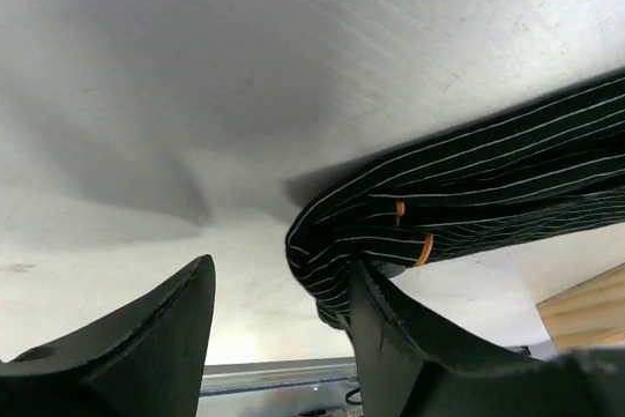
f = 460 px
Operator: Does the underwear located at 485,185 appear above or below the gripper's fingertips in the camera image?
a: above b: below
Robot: a
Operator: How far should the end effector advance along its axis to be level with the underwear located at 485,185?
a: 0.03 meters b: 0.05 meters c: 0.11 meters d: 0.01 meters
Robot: a
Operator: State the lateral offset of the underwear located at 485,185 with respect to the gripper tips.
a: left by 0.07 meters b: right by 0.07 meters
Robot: b
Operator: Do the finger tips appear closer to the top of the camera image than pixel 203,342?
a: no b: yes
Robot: b
